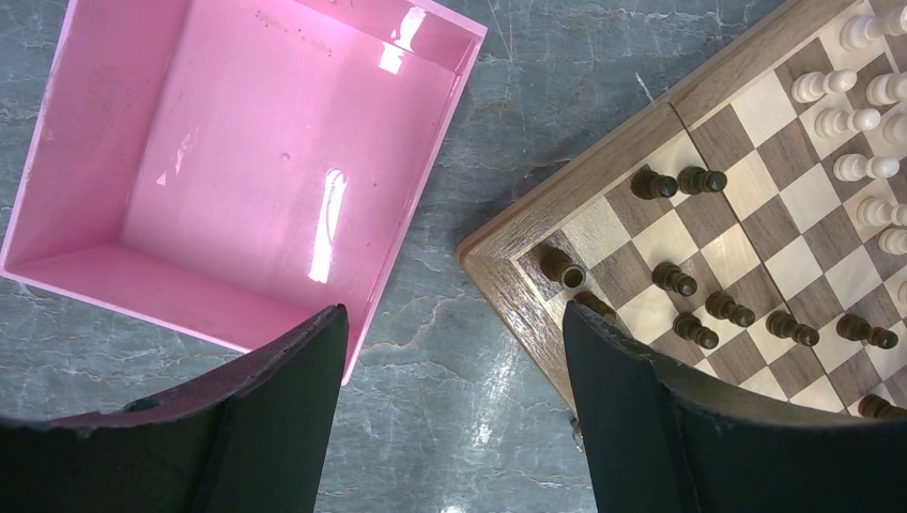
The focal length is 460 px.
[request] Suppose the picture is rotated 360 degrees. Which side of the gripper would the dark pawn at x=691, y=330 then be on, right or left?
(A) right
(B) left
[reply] (A) right
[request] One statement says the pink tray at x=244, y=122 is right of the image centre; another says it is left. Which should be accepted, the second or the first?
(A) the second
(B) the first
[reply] (A) the second
